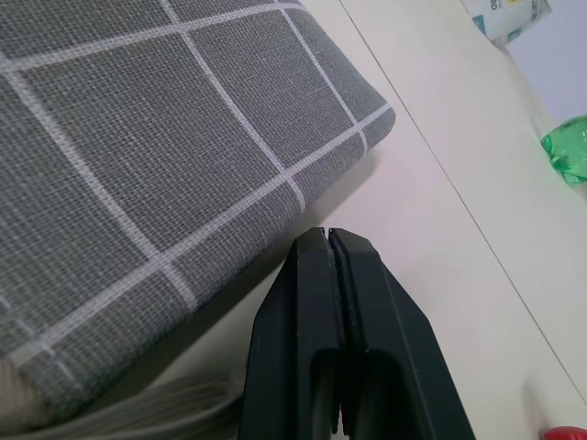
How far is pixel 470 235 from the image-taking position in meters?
0.181

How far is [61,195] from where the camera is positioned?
64mm

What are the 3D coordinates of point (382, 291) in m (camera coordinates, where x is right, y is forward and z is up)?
(0.017, 0.067, -0.013)

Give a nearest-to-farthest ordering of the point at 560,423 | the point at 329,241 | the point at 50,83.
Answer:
the point at 50,83 < the point at 329,241 < the point at 560,423

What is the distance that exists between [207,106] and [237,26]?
2.9 cm

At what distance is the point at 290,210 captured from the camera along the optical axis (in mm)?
89

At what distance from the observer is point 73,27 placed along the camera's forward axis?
2.77 inches

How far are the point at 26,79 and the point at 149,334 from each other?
0.169 feet

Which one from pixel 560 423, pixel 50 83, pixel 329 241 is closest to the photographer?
pixel 50 83

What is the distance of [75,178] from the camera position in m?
0.065

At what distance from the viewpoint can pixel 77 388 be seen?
57 mm

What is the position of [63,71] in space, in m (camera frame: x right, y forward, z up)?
(-0.043, 0.068, 0.028)

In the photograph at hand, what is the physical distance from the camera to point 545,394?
6.14 inches

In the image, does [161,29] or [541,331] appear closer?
[161,29]

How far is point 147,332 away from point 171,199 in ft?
0.084

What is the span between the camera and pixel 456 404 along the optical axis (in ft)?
0.180

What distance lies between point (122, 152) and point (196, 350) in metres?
0.044

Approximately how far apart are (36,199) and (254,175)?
43 millimetres

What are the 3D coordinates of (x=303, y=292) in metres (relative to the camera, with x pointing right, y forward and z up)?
(0.003, 0.066, -0.013)

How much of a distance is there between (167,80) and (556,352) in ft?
0.711

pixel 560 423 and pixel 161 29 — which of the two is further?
pixel 560 423

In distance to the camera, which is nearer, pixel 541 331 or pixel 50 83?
pixel 50 83

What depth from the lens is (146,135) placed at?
7.3 cm
